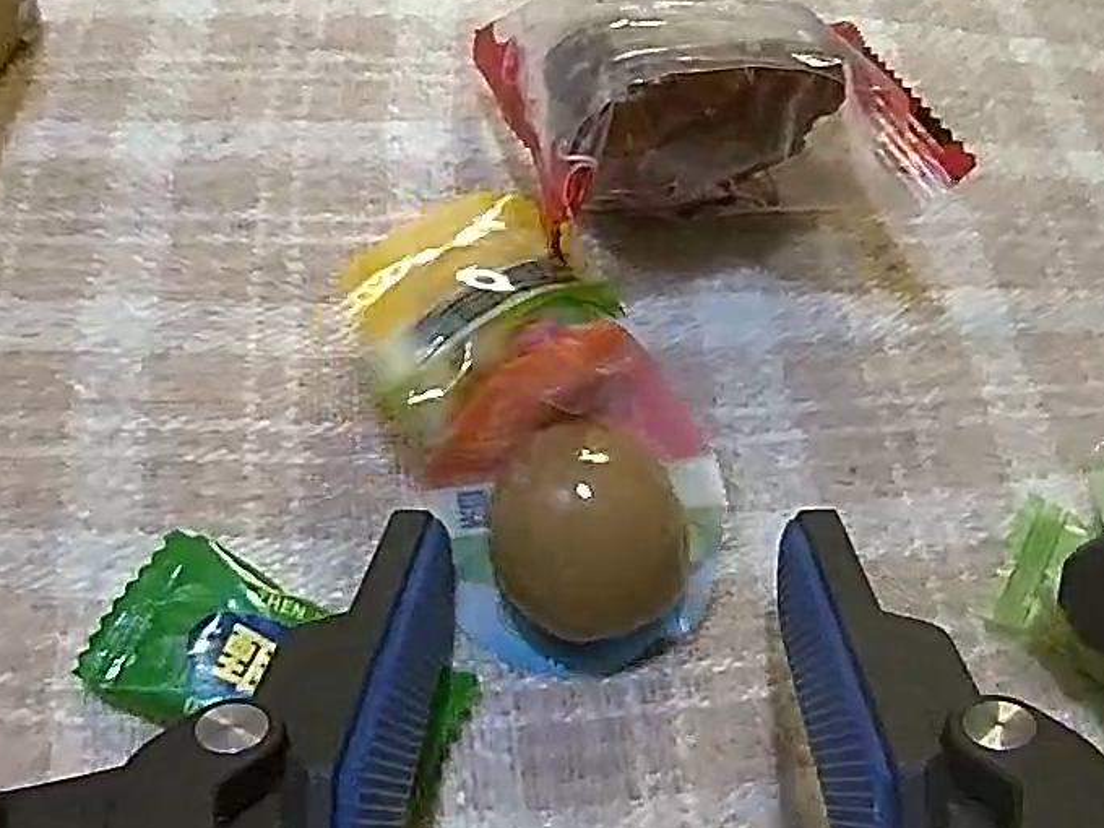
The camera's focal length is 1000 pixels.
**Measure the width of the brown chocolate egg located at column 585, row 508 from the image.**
approx. 2.4 cm

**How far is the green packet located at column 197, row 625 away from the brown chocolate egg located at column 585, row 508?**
approx. 5.1 cm

